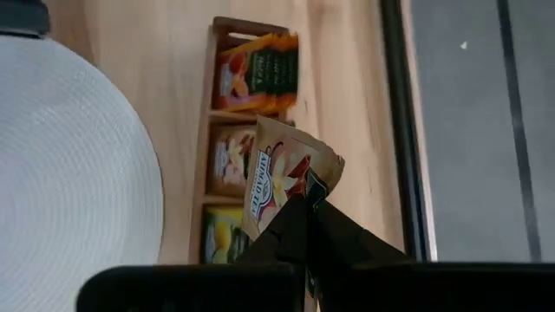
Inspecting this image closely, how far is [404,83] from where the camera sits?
328mm

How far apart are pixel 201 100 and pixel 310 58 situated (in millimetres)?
132

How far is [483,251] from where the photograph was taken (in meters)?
1.319

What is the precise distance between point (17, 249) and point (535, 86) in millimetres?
2006

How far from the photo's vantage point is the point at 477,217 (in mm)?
1325

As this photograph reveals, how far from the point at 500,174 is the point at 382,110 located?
140.6 cm

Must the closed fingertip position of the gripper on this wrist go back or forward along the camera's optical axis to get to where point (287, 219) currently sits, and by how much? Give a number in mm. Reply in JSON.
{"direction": "back", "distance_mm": 29}

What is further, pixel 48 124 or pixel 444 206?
pixel 444 206

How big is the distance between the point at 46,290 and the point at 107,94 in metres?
0.185

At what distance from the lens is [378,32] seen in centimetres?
34.3

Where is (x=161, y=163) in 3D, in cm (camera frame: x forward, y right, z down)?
(27.8, -11.9, 0.6)

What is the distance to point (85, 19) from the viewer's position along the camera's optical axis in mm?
274

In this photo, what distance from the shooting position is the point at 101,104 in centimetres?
26.9

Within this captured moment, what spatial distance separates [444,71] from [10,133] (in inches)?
60.82

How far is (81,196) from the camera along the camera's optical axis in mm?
258

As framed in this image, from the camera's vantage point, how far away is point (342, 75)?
1.079 feet

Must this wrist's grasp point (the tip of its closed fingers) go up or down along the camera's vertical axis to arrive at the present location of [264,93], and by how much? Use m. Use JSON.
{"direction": "up", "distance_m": 0.073}

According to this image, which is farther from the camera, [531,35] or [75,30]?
[531,35]

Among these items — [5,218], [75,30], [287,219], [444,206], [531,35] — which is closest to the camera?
[287,219]

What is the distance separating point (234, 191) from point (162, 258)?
101 mm

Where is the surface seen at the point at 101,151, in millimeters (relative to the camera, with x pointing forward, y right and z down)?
(265, -172, -6)

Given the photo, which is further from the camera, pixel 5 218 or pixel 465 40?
pixel 465 40

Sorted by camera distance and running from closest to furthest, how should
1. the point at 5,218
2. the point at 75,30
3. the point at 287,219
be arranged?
the point at 287,219
the point at 5,218
the point at 75,30

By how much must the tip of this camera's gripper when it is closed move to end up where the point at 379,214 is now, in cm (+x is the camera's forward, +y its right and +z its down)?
(21.4, 10.1, 4.7)

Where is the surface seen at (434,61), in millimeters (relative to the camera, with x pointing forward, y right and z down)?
(1335, 724, -458)

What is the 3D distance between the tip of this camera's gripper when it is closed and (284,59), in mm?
169

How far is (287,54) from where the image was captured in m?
0.244
